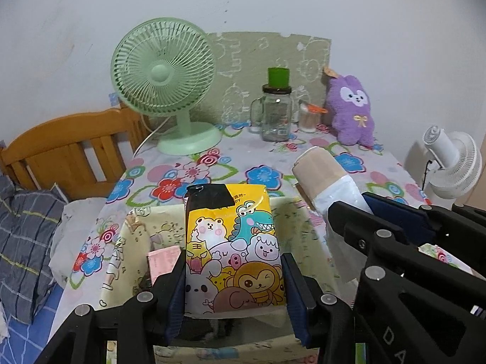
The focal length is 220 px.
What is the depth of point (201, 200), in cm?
12.2
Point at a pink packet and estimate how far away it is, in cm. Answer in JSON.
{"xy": [162, 261], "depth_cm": 22.4}
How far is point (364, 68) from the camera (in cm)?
50.8
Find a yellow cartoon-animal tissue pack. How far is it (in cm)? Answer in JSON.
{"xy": [233, 250], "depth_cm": 10.6}
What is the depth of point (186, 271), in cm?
10.0
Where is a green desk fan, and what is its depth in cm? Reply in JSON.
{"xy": [165, 84], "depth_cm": 35.8}
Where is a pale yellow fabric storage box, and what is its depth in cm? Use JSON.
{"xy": [133, 254], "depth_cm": 21.2}
